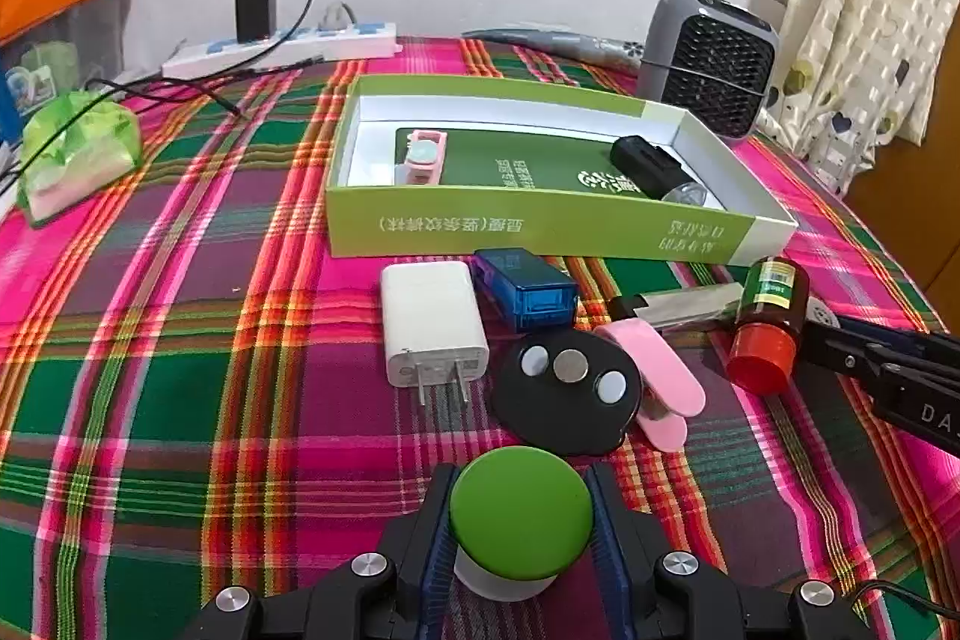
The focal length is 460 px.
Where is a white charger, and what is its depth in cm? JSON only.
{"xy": [431, 320], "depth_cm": 14.3}
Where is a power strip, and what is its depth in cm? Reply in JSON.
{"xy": [281, 55], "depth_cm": 33.4}
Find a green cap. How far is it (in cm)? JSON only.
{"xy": [521, 511], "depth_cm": 10.0}
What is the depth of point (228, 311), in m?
0.15
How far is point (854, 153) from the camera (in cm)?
74.0
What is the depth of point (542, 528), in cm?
9.8
